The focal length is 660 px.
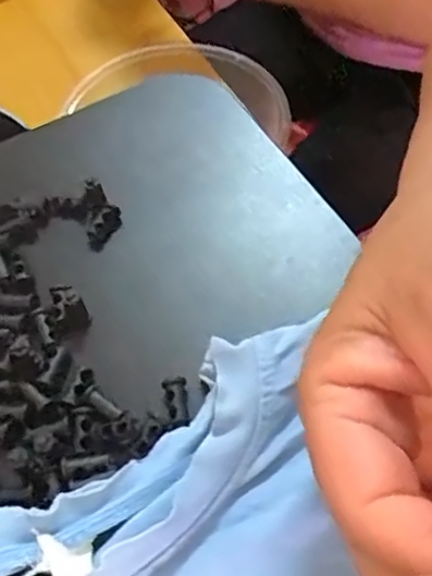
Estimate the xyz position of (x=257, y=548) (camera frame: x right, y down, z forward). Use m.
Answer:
(0.012, 0.078, 0.198)

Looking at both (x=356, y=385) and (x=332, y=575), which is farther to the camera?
(x=332, y=575)

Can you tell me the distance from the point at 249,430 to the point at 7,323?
0.101m

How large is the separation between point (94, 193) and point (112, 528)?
0.131m

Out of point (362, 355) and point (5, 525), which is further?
point (5, 525)

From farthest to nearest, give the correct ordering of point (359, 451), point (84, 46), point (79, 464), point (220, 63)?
point (84, 46) > point (220, 63) > point (79, 464) > point (359, 451)

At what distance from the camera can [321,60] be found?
2.149 feet

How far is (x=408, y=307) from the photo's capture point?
0.156m

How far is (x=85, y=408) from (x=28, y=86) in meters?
0.611

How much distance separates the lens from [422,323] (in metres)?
0.151

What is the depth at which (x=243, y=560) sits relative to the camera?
0.647 feet

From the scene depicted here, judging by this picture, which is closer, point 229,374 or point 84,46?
point 229,374

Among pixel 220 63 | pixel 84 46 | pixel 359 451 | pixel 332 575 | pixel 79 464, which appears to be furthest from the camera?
pixel 84 46

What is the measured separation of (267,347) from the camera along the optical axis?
0.225 m

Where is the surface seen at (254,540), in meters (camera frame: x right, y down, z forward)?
(0.012, 0.076, 0.200)

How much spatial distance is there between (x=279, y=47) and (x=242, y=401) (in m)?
0.487

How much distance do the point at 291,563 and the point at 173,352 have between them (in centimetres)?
28.8

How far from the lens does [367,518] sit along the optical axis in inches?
5.64

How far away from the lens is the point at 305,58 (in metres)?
0.642

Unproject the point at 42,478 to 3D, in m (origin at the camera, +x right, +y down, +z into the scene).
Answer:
(-0.056, 0.061, 0.215)

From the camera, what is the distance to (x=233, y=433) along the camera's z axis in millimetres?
210

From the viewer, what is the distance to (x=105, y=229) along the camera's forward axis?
0.879 ft

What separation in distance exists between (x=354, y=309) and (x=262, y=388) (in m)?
0.056
